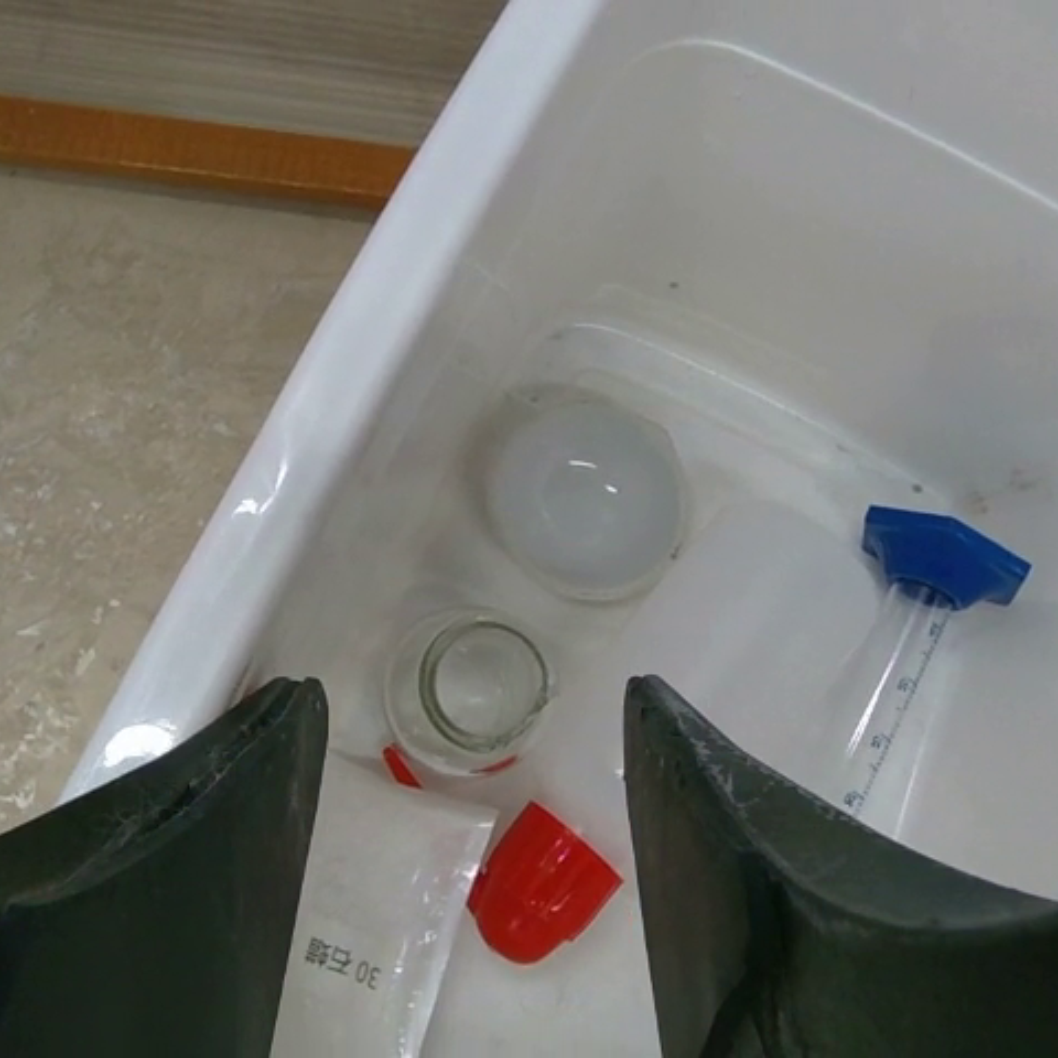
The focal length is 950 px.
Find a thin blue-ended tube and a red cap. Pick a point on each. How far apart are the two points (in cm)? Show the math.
Thin blue-ended tube: pixel (920, 620), depth ≈ 30.9 cm
Red cap: pixel (541, 882), depth ≈ 26.1 cm
Offset in the image plane ≈ 14.2 cm
Depth offset = 30.9 − 26.1 = 4.8 cm
Distance = √(offset in the image plane² + depth offset²) = √(14.2² + 4.8²) = 15.0 cm
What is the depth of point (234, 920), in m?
0.10
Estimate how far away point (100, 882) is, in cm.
7.0
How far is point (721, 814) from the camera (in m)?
0.09
